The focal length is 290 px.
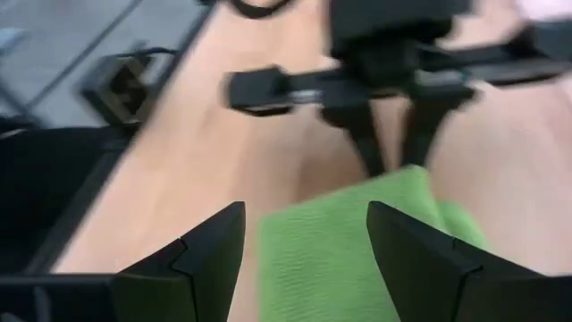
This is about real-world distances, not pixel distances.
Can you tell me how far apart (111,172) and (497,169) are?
0.918ft

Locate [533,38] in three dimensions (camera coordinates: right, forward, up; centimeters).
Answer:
(10.7, 12.5, 5.4)

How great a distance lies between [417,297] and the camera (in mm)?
75

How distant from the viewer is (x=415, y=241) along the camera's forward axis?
0.249 ft

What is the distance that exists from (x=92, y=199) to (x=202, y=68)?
0.16 metres

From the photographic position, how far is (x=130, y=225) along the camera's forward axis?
0.20 m

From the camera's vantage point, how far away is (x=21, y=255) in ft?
0.65

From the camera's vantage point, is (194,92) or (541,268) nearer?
(541,268)

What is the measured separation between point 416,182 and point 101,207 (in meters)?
0.21

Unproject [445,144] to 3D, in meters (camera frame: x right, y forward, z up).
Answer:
(0.112, 0.202, 0.013)

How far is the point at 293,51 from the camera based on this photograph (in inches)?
11.66

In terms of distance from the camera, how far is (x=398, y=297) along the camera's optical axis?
0.279ft

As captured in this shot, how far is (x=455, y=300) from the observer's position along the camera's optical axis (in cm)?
6.1

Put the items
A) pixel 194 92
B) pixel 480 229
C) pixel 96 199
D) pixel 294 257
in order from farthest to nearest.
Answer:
pixel 194 92 > pixel 96 199 > pixel 480 229 > pixel 294 257

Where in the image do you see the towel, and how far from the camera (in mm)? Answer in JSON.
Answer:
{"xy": [357, 241], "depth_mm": 136}

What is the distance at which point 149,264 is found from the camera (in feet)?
0.20

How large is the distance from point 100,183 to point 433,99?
0.780 ft

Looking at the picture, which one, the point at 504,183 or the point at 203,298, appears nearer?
the point at 203,298
